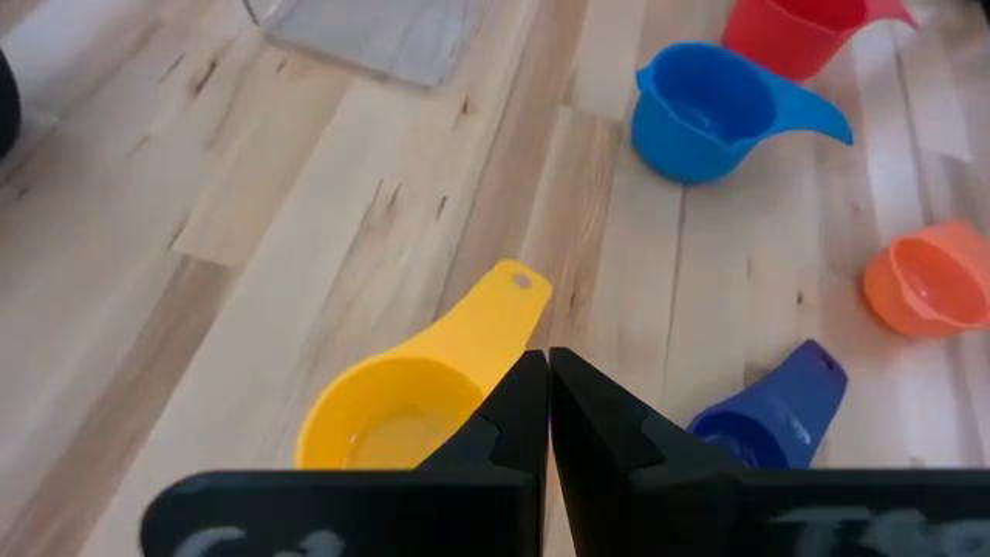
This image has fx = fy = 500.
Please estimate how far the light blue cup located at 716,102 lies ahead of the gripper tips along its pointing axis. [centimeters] 25.4cm
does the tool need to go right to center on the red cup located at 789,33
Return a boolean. True
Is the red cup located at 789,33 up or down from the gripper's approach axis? Up
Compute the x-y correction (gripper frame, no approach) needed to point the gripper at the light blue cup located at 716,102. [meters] Right: 0.132m, then up: 0.055m
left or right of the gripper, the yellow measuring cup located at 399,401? Left
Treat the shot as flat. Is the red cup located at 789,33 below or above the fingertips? Above
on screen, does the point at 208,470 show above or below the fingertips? Below
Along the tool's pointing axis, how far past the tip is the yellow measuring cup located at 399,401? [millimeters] 88mm
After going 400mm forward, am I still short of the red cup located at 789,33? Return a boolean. False
